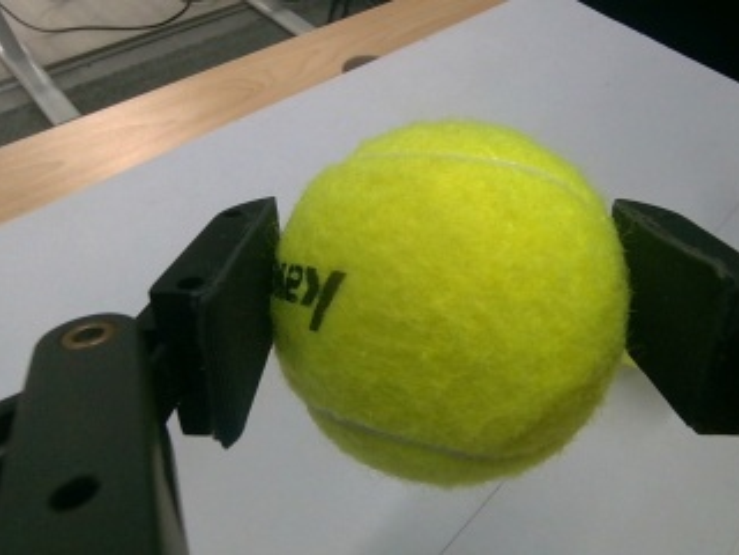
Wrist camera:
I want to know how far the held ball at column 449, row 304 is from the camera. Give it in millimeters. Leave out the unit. 78
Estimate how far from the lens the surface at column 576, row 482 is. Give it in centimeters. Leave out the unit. 23
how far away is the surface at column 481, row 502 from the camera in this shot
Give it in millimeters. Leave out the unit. 222
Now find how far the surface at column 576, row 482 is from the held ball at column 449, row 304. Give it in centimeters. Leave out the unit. 20
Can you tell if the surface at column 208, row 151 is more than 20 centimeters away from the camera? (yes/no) Yes
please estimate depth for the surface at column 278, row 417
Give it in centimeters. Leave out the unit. 24
